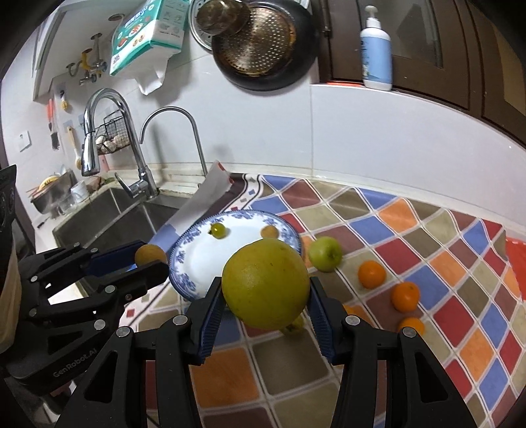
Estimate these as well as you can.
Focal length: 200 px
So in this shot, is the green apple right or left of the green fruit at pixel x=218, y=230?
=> Right
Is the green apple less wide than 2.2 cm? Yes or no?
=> No
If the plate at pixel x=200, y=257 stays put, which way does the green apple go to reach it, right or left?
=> Left
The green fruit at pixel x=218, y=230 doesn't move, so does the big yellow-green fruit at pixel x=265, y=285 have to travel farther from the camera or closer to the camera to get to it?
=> Farther
